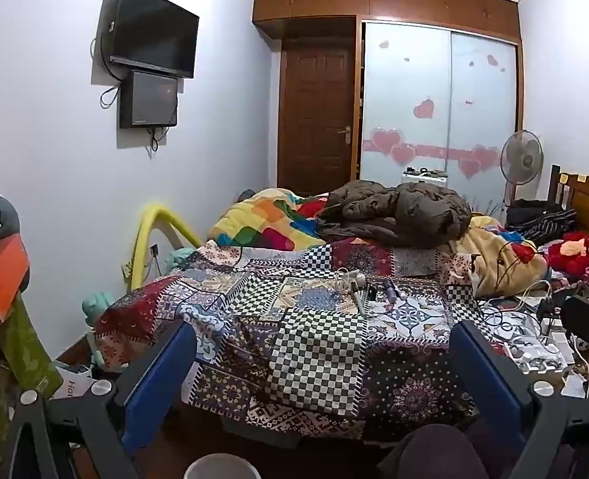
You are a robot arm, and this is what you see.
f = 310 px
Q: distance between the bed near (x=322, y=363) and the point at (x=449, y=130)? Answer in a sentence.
As the crow flies, the bed near (x=322, y=363) to the point at (x=449, y=130) is 2.438 m.
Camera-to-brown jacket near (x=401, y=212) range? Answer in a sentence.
Seen from the camera, the brown jacket near (x=401, y=212) lies at a depth of 0.948 m.
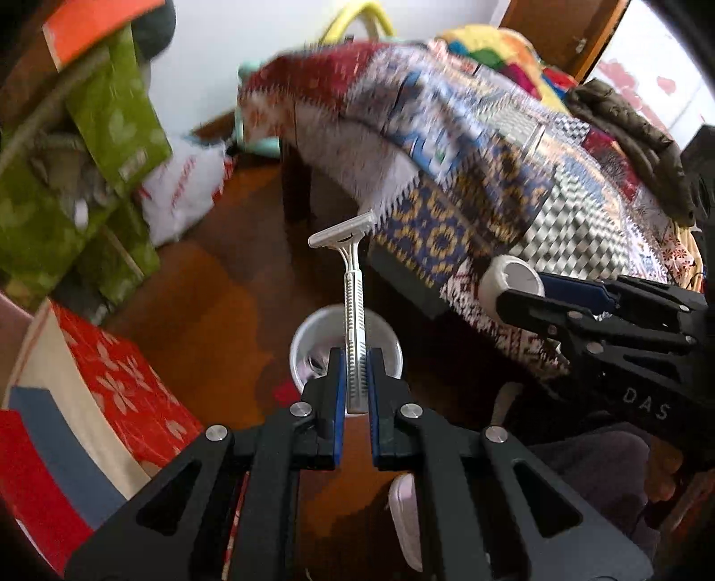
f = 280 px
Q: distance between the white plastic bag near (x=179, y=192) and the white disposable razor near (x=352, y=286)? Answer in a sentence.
As the crow flies, the white plastic bag near (x=179, y=192) to the white disposable razor near (x=352, y=286) is 0.705 m.
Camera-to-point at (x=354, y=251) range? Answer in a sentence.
Seen from the camera, the point at (x=354, y=251) lies at a depth of 0.149 m.
